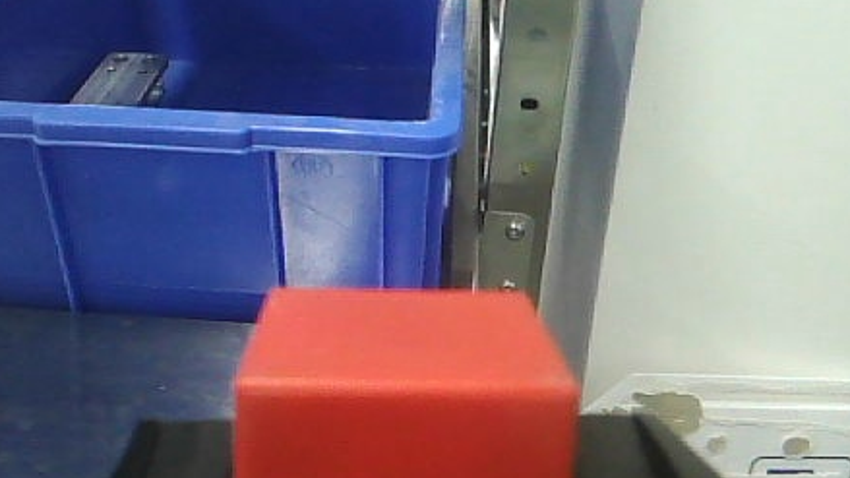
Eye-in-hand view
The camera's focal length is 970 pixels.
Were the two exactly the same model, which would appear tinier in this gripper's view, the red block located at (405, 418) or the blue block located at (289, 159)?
the blue block
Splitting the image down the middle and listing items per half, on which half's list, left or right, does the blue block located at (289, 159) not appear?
right
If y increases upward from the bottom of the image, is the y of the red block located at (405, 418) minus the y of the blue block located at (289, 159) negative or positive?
negative
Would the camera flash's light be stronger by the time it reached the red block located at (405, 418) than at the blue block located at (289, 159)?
yes
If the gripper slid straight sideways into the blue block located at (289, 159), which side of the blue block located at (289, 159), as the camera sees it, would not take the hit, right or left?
left
